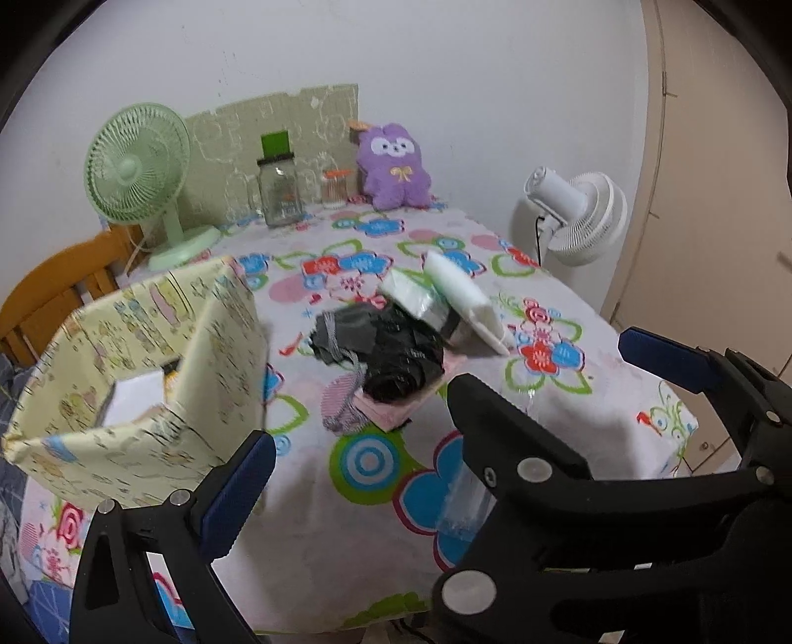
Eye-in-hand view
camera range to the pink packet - 7.9 in.
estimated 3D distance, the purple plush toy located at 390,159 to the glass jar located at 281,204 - 9.0 in.
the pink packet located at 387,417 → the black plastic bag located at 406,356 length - 1.7 in.
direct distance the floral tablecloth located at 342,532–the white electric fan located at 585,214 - 31.9 in.
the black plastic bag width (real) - 1.9 in.
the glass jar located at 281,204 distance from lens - 19.3 in.
